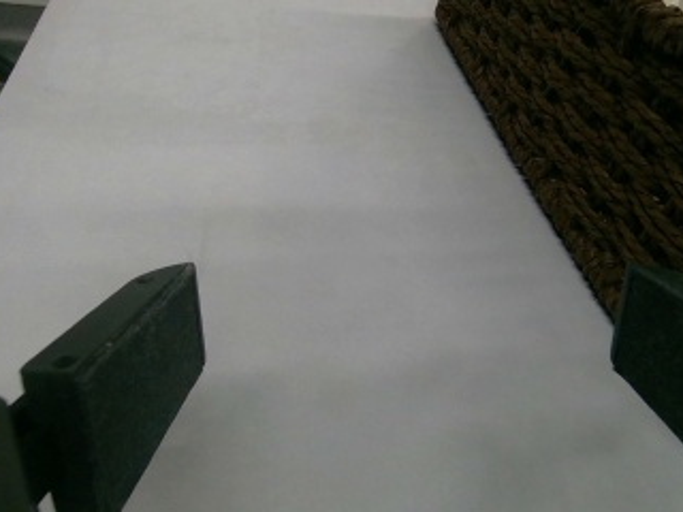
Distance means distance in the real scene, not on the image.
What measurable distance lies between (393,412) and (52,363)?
0.131 meters

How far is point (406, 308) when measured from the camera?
0.666 ft

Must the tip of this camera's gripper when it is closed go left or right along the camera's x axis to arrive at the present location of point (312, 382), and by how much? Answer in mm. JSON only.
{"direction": "left", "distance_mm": 24}

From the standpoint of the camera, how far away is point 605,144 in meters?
0.213

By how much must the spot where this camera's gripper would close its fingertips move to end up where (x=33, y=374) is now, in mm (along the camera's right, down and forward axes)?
(-54, 8, -50)

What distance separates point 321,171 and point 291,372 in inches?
4.65

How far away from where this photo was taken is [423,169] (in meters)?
0.265

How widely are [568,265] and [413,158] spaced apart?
0.104m

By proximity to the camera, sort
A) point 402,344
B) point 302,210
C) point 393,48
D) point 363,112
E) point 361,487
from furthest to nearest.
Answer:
point 393,48 → point 363,112 → point 302,210 → point 402,344 → point 361,487

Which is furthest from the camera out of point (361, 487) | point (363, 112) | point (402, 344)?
point (363, 112)

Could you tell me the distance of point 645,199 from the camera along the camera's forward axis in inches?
7.47

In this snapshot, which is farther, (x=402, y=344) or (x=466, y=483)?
(x=402, y=344)

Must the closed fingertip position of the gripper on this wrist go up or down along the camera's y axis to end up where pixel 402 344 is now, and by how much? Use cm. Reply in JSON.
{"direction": "down", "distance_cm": 2.9}

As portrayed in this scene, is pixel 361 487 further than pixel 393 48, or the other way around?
pixel 393 48

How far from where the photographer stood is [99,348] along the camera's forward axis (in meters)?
0.067

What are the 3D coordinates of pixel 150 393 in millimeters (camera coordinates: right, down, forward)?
(-32, 23, 78)

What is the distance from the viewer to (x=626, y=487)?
0.535 ft

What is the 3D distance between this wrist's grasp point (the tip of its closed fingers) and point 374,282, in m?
0.096

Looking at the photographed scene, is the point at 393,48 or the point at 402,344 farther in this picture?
the point at 393,48

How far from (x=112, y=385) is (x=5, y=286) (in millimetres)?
158

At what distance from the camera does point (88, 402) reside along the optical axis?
6.3 cm

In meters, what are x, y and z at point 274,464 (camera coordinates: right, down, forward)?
(-0.023, 0.070, 0.157)

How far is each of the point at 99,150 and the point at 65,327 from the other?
106 mm

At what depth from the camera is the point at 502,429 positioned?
17.2cm

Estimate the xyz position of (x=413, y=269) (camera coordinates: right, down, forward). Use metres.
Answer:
(0.034, 0.006, 0.217)

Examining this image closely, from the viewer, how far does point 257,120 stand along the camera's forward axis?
275mm

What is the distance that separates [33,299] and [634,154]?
258 millimetres
